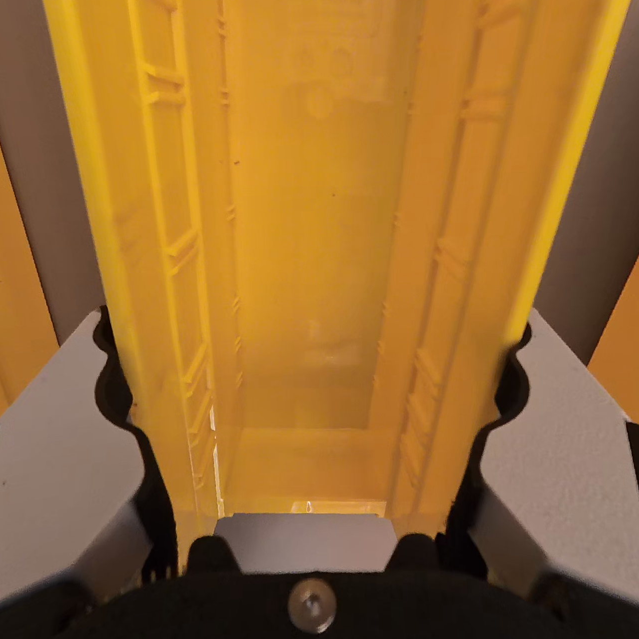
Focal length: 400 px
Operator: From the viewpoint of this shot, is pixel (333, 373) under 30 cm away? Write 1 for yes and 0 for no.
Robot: 1
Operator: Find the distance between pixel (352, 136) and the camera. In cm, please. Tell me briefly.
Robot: 17.4 cm, roughly.
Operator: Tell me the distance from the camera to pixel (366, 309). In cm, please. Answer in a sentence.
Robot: Pixel (366, 309) sits about 21.0 cm away.
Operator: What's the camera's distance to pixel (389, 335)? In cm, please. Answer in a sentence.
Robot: I'd say 20.2 cm.
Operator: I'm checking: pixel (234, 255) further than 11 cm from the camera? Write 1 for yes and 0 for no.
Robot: 1
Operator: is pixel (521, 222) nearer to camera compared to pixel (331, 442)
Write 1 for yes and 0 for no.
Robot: 1
